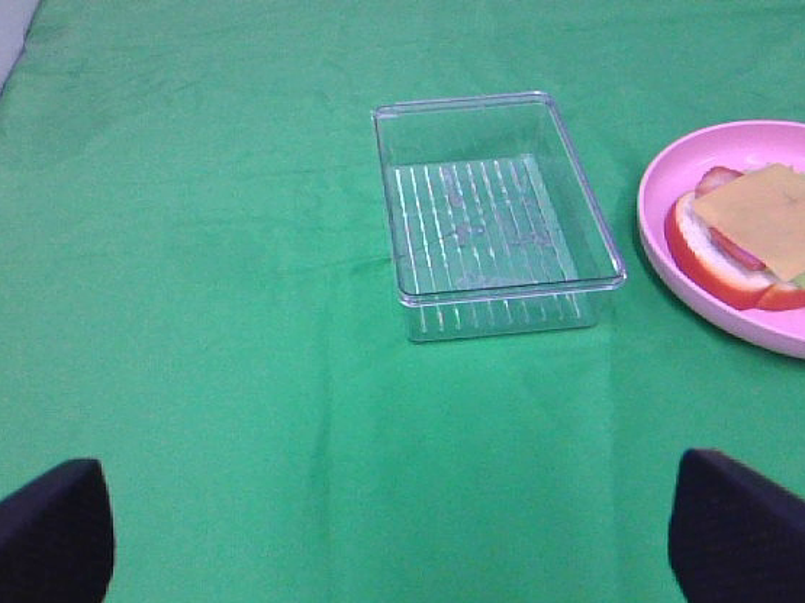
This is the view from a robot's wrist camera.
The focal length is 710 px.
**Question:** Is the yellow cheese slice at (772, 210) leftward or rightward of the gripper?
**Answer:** Right.

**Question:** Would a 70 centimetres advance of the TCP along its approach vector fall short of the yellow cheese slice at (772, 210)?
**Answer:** Nope.

